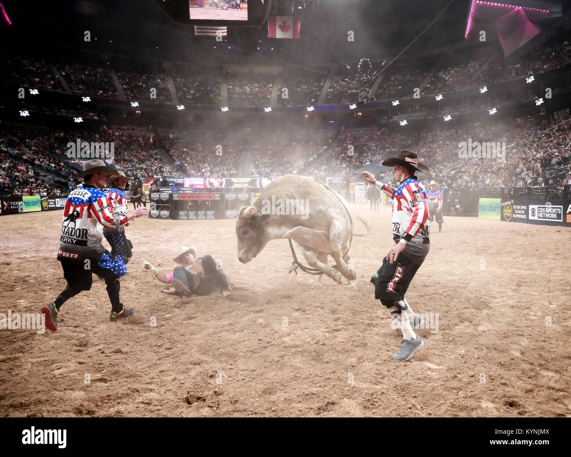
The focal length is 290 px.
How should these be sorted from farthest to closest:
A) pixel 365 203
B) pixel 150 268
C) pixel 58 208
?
pixel 365 203 > pixel 58 208 > pixel 150 268

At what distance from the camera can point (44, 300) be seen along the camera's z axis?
16.3 feet

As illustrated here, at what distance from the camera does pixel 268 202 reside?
4.76m

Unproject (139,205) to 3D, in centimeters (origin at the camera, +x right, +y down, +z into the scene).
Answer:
(-1007, -161, 2011)

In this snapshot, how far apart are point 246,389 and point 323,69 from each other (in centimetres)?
5022

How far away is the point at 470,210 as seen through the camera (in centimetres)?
1973

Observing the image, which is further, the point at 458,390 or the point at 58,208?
the point at 58,208

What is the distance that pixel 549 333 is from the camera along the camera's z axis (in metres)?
3.79

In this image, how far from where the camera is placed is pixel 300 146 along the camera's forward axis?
4309 cm

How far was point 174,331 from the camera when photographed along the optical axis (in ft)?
13.3

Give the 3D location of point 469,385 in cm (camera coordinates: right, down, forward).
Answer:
(177, 151, 279)

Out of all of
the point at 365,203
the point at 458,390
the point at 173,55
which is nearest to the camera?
the point at 458,390

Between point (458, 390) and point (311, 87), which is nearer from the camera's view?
point (458, 390)

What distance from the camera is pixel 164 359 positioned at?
3.33 metres

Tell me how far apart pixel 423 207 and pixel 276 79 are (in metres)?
48.0

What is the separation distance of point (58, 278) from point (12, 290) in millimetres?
808

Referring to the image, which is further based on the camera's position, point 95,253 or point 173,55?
point 173,55

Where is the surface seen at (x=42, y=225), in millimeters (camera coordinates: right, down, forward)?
(-11198, -122, 13414)

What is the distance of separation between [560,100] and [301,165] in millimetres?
26458

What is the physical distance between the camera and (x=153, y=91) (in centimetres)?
3900

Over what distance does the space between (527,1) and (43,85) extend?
156 ft

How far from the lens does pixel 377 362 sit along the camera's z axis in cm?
322
